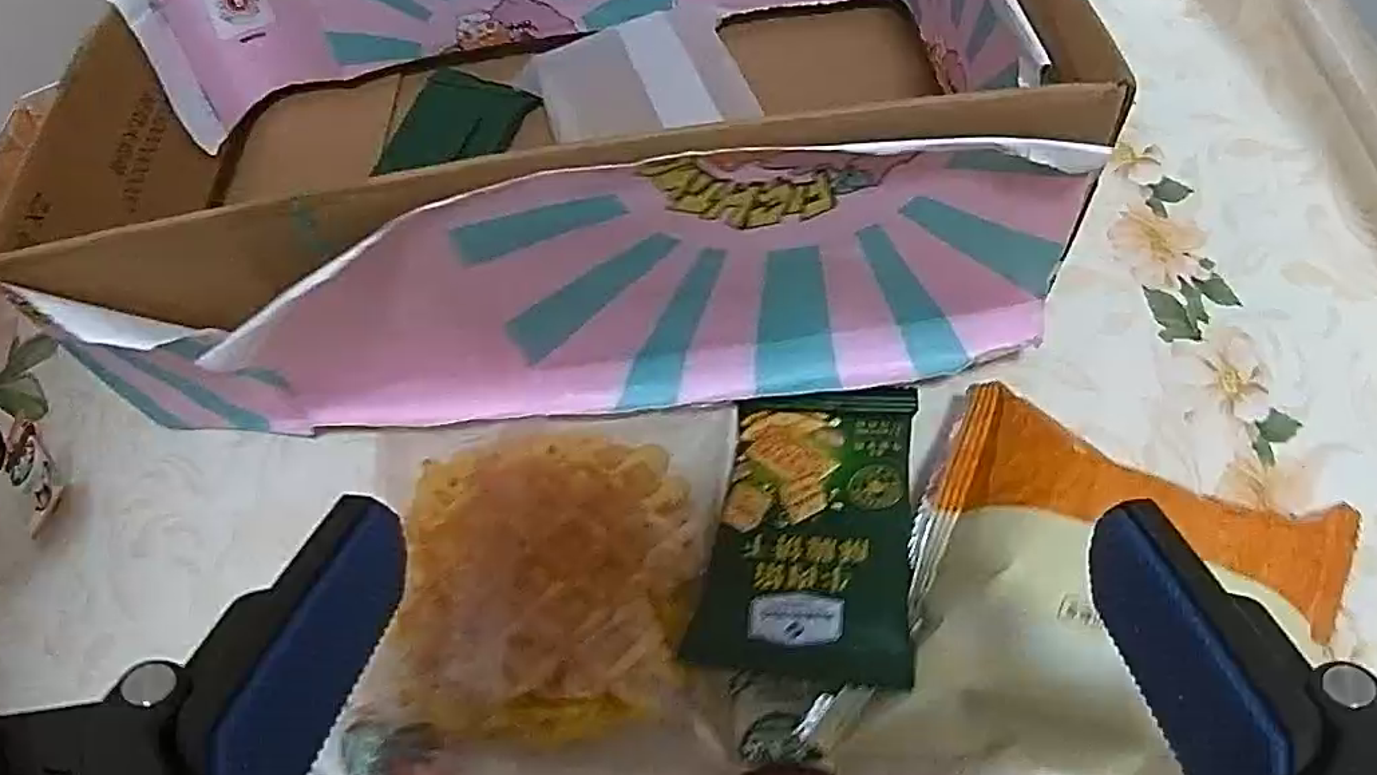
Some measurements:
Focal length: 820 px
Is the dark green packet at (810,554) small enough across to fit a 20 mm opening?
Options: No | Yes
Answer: No
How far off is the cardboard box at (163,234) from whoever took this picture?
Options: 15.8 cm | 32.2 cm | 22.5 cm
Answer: 15.8 cm
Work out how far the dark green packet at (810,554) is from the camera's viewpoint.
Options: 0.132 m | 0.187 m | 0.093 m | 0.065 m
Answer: 0.187 m
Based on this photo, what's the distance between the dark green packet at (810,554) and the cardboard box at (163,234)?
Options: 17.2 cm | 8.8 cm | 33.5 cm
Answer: 17.2 cm
